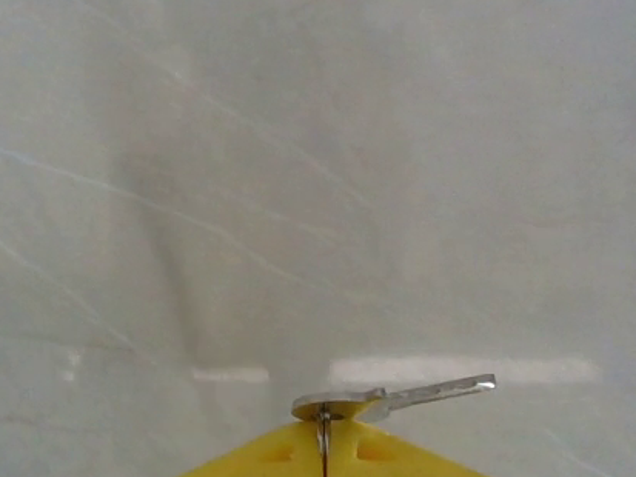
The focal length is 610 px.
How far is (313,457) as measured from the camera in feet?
0.256

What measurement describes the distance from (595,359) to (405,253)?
4.4 cm

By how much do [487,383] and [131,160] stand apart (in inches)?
2.96

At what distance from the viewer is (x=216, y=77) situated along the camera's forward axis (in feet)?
0.299

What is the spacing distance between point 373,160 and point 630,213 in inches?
1.85

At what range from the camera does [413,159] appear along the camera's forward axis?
0.098 m

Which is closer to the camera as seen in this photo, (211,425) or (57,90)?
(57,90)

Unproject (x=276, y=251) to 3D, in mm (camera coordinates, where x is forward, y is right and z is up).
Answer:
(101, -7, -2)

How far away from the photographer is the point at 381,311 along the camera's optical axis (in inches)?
4.20

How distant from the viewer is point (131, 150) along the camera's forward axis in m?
0.094

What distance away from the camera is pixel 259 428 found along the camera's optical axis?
0.113m

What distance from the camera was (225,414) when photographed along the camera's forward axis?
0.111 meters

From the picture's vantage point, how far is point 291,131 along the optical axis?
0.311ft

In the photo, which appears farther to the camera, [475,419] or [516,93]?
[475,419]

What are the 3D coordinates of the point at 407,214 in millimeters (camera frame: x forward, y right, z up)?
(101, 15, 4)

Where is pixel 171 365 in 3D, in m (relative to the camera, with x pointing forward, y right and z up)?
(0.107, -0.026, -0.022)

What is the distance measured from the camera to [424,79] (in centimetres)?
9.4

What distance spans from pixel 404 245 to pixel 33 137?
6.1 cm

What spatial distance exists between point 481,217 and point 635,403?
2.08 inches

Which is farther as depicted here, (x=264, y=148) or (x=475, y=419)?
(x=475, y=419)

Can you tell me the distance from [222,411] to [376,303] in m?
0.034
